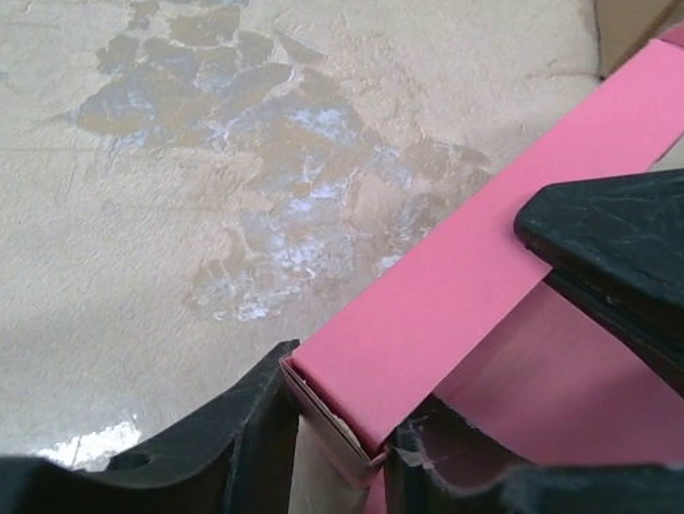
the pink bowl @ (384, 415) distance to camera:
No pink bowl in this image.
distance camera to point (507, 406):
17.1 cm.
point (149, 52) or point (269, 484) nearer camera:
Point (269, 484).
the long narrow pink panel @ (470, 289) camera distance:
10.0 cm.
